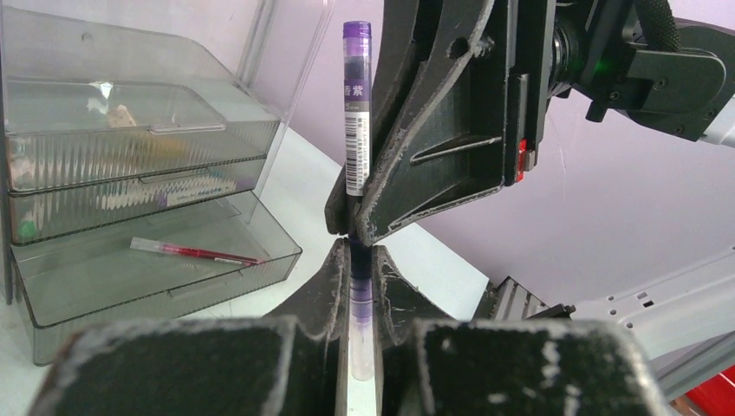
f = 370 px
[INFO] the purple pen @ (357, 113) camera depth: 125 mm
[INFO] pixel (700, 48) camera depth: 203 mm
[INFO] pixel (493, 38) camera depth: 149 mm
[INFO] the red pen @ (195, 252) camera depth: 410 mm
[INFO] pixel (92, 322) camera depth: 277 mm
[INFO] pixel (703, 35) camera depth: 201 mm
